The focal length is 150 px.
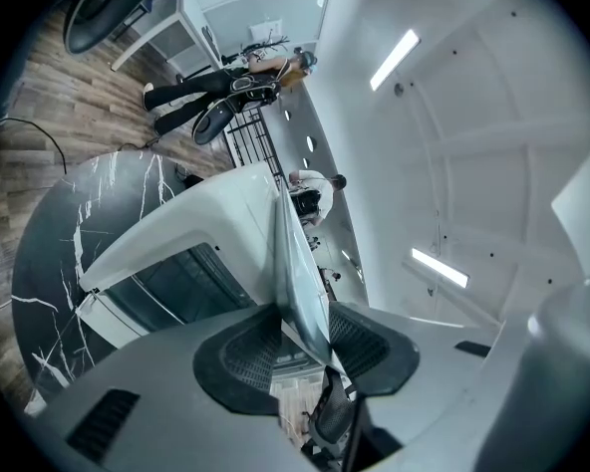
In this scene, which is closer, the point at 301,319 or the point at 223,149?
the point at 301,319

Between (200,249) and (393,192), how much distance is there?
372.4 centimetres

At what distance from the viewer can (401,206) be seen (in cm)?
294.2

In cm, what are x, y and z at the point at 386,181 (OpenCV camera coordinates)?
(205.3, -122.7, 294.2)

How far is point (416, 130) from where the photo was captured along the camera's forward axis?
1926 mm

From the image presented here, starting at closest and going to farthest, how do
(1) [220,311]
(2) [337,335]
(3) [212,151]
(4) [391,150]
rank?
(2) [337,335] < (1) [220,311] < (3) [212,151] < (4) [391,150]

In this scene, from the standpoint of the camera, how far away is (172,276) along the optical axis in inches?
9.57

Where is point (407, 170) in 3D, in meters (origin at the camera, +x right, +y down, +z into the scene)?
(2.301, -1.344, 2.484)

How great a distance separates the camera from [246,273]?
84mm

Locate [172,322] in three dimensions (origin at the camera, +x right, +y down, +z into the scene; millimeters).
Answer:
(-207, 146, 197)

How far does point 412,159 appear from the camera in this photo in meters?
2.285

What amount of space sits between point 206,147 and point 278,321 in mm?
2774

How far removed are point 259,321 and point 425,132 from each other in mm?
3457

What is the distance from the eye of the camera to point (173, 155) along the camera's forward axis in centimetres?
126.2

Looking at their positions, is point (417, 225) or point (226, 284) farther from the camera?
point (417, 225)

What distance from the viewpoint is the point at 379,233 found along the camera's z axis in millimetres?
3481

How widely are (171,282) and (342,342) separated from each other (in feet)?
0.989

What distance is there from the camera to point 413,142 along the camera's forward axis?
209.9 centimetres

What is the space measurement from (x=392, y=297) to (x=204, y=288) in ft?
17.807

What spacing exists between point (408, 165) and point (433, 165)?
0.526 meters

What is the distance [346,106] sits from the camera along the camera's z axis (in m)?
2.570

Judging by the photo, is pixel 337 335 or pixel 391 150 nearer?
pixel 337 335

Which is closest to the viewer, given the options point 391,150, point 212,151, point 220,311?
point 220,311
